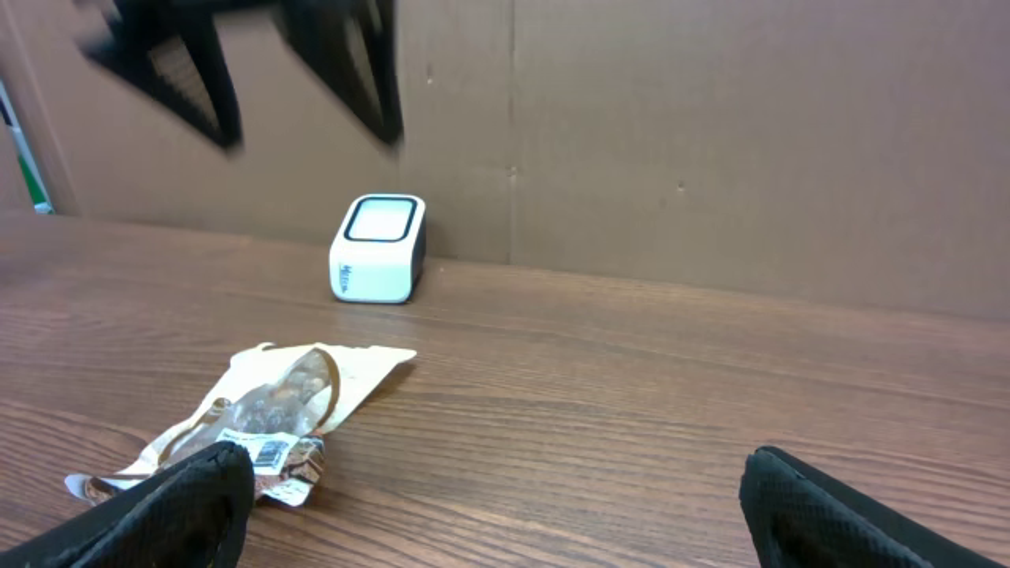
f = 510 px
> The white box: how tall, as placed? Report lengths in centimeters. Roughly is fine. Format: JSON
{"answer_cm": 9}
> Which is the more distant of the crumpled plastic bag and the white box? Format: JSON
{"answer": "white box"}
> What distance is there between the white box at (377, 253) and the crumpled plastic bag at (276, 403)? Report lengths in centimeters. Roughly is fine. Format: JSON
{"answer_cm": 21}
